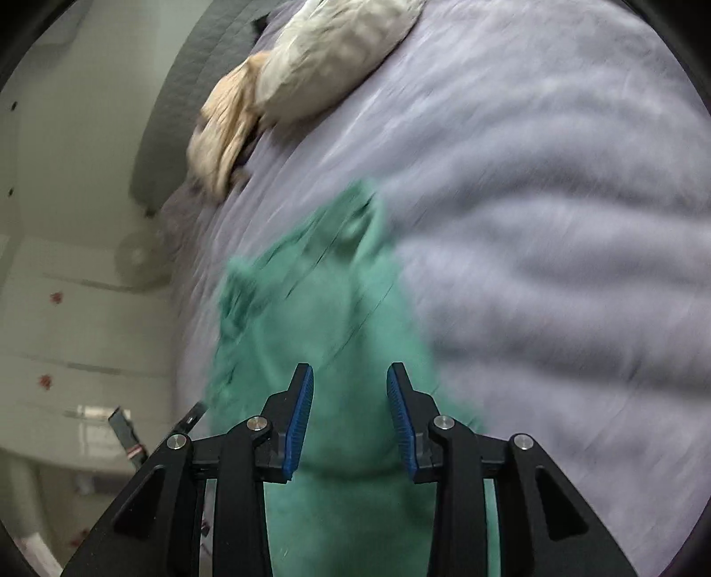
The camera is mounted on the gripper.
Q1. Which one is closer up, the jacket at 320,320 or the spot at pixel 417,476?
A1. the spot at pixel 417,476

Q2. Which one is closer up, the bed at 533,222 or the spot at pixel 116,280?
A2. the bed at 533,222

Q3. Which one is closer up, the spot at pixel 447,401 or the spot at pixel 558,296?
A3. the spot at pixel 558,296

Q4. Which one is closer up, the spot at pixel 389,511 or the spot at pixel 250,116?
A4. the spot at pixel 389,511

